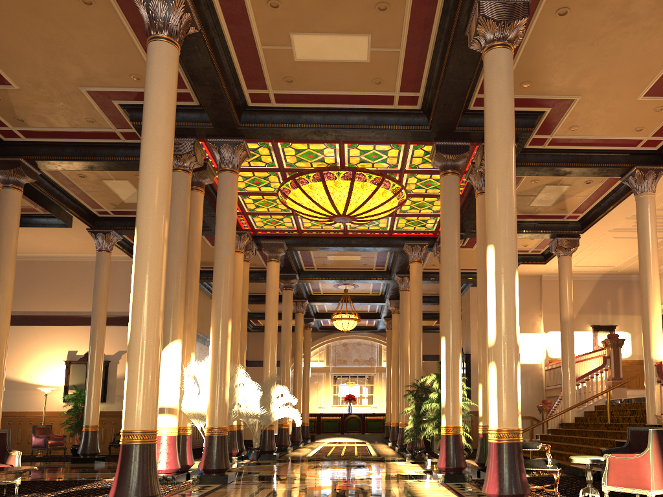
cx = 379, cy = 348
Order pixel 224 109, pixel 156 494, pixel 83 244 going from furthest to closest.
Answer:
pixel 83 244
pixel 224 109
pixel 156 494

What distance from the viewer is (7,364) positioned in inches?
690

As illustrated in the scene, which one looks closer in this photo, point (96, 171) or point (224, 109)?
point (224, 109)

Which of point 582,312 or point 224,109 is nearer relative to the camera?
point 224,109

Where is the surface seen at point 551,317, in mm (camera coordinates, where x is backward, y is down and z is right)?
(-20516, -1142, 6380)

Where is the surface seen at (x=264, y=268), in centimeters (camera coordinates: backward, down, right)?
(-1935, -275, -387)

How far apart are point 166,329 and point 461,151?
19.3ft

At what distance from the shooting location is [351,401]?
1121 inches

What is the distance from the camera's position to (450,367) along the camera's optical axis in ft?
31.3

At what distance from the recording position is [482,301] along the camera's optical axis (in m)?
10.6

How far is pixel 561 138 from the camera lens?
10.4 meters

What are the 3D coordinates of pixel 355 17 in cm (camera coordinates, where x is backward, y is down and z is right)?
(-730, -429, -33)

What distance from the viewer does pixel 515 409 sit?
6054mm

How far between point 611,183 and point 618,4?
19.2ft

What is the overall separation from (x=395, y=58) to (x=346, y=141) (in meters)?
2.48

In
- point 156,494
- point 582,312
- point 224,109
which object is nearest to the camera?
point 156,494

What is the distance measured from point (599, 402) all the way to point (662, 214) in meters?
5.14

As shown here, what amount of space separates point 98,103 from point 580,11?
7467 millimetres

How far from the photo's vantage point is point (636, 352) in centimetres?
2047

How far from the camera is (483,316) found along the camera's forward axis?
10.5 m

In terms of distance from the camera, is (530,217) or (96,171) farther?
(530,217)

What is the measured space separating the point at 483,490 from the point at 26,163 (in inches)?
406

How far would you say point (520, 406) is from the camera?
6123 millimetres
